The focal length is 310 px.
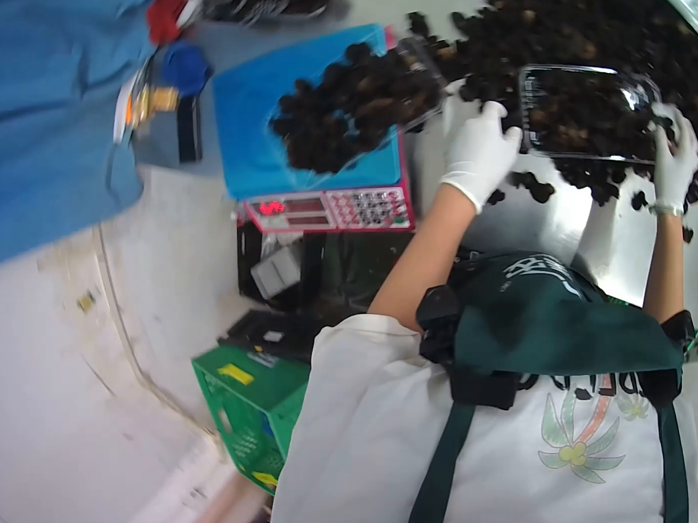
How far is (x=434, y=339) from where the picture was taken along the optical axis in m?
0.221

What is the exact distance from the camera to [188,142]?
598 mm

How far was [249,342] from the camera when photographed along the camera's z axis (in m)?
0.957

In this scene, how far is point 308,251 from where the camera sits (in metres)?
1.300

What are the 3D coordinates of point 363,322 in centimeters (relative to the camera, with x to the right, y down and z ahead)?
(1.6, 6.4, 32.3)

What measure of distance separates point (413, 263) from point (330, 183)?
184 mm

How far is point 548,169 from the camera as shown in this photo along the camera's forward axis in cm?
38.4

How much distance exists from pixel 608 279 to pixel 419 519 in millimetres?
517

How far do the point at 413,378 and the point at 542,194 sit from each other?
1.184ft

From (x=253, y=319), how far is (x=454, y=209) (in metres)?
0.906

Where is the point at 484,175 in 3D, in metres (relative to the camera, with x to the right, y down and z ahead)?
(0.139, -0.088, 0.289)

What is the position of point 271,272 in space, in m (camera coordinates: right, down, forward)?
(-0.383, 0.054, 1.500)

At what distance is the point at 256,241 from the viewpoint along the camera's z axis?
159.5 cm

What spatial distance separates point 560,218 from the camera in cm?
40.0

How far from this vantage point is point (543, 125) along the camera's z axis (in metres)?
0.318

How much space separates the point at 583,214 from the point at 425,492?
17.78 inches

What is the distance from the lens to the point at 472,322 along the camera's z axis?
203 mm
